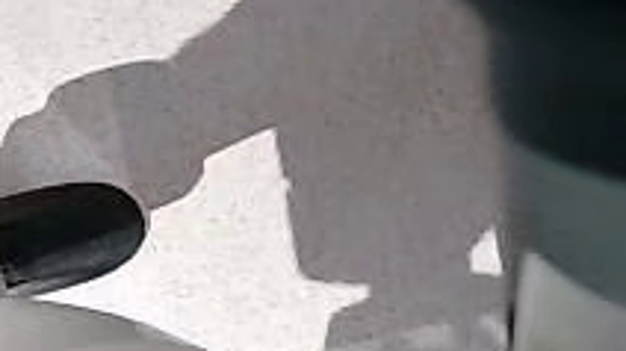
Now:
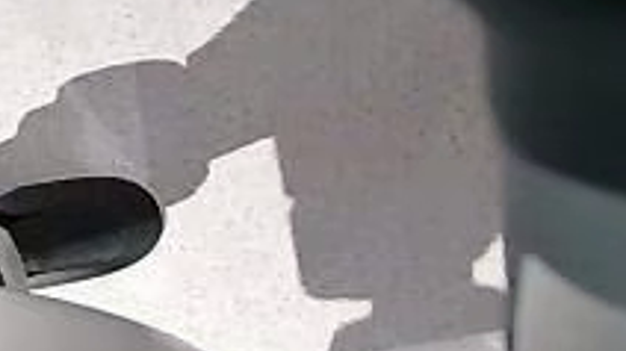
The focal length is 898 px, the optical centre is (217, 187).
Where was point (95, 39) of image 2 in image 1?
[67, 45]
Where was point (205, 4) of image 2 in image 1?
[175, 3]
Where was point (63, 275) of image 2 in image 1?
[45, 284]
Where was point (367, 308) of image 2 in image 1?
[362, 296]
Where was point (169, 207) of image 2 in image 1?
[153, 209]
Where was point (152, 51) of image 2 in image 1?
[127, 54]
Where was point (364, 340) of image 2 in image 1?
[359, 329]
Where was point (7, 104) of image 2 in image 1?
out of view
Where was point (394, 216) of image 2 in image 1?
[379, 202]
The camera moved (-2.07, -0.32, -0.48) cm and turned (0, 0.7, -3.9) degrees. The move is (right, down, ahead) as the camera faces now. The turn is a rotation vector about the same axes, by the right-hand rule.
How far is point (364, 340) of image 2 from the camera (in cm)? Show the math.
Same point in image 1: (359, 329)
Lens distortion: small
Without the rotation = (359, 329) rotated by (0, -0.7, 3.9) degrees = (338, 338)
Parallax in x = 338 − 364 = -26 px
Pixels from centre = 338 − 217 = 121 px
Depth = (focal length × move right − pixels from centre × move ahead) ÷ parallax = (898 × (-2.07) − 121 × (-0.48)) ÷ (-26) = (-1858.86 − (-58.08)) ÷ (-26) = -1800.78 ÷ (-26) = 69.3 cm
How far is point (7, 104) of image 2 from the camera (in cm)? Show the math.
Same point in image 1: out of view, so can't triangulate
Estimated depth ≈ 62.3 cm
